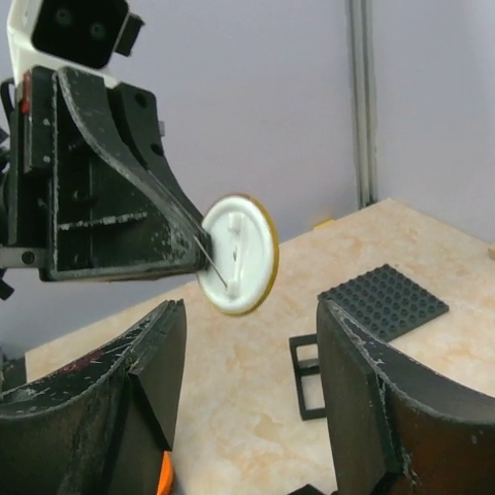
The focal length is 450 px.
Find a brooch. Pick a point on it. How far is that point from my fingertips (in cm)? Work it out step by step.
Where the fingertips would meet: at (248, 312), depth: about 14.9 cm
Brooch: at (239, 255), depth: about 15.7 cm
Ahead = object depth - fingertip depth = 15.7 - 14.9 = 0.8 cm
Right of the fingertips: about -0.3 cm
Down from the fingertips: about -1.9 cm
Distance = sqrt(ahead^2 + right^2 + down^2) = sqrt(0.8^2 + (-0.3)^2 + (-1.9)^2) = 2.1 cm
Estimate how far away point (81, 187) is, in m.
0.206
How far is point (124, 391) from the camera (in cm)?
8.1
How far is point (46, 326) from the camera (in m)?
0.730
